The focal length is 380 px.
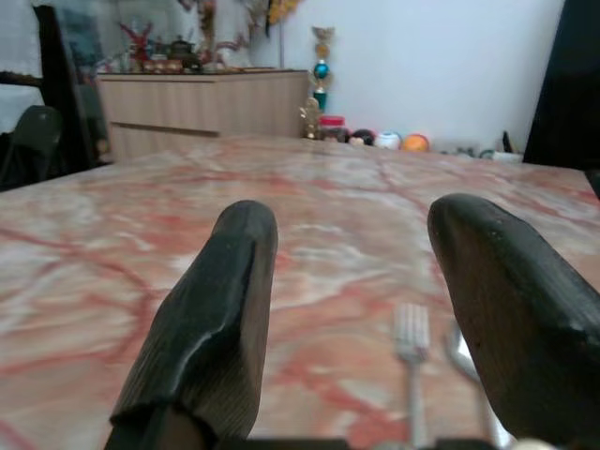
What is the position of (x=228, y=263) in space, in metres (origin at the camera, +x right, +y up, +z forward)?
(-0.013, -0.008, 0.067)

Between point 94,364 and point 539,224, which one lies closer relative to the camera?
point 94,364

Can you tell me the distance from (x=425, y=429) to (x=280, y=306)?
15.2cm

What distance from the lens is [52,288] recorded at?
36.5 centimetres

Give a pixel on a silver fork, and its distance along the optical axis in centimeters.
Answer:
[411,334], 29.8 centimeters

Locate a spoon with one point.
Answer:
(461, 351)

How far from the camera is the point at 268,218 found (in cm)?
9.2

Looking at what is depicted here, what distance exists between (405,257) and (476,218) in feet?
1.13

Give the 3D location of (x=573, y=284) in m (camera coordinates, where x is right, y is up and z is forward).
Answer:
(0.044, -0.010, 0.061)

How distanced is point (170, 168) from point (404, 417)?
0.70m

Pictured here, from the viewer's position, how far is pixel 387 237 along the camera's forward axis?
1.521 ft

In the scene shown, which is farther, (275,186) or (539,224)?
(275,186)

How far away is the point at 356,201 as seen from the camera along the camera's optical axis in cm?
58.4

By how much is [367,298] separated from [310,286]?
0.178 ft

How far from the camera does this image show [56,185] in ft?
2.29

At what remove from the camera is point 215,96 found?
45.80 inches

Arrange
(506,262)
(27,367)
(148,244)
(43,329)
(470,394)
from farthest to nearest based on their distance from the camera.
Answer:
(148,244) → (43,329) → (27,367) → (470,394) → (506,262)

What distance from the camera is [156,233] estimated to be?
477mm

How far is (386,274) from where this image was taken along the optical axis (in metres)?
0.38
